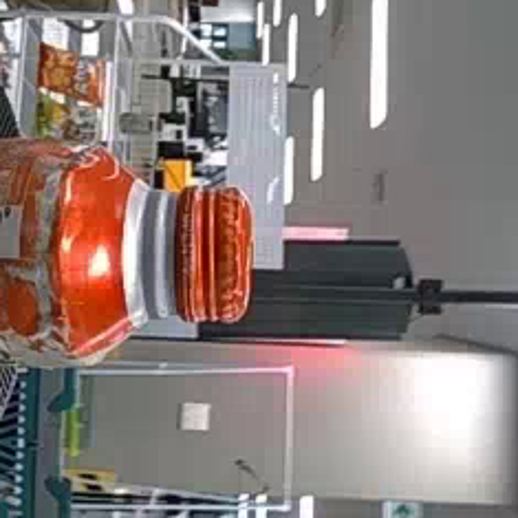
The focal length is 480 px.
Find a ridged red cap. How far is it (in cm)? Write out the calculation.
Pixel: (214, 212)
Edges: (214, 190), (214, 320)
Apparent size = 320 - 190 = 130 px
Real size ≈ 3.7 cm
Distance from the camera = focal length * real size / apparent size = 480 * 3.7 / 130 = 13.7 cm
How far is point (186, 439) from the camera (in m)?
2.26
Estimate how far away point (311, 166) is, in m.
6.20
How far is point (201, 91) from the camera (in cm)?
888.3
